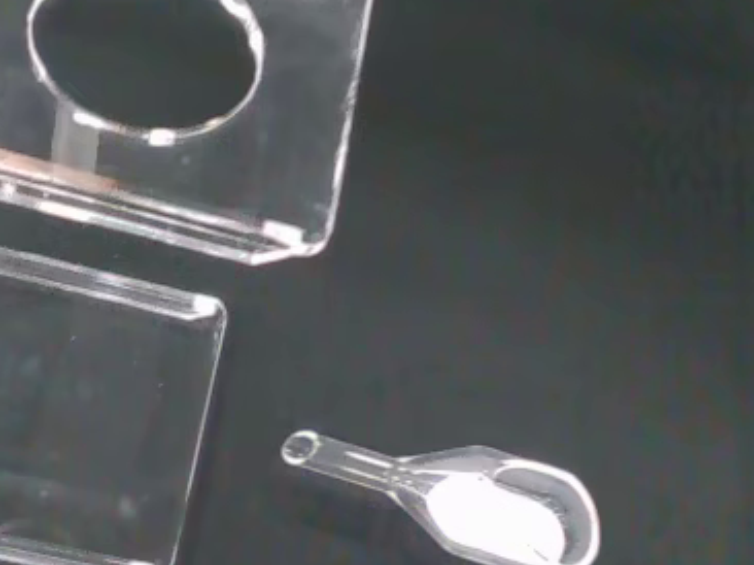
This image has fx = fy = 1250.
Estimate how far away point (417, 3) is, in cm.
53.4
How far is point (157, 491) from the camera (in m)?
0.39
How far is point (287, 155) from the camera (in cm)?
24.3
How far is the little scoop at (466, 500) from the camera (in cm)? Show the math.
True size ≈ 10.6 cm
Edges: (284, 446), (599, 540)
Size in pixels = √((599 − 284)² + (540 − 446)²) = 329 px
Distance from the camera = focal length × true size / size in pixels = 1250 × 10.6 / 329 = 40.3 cm
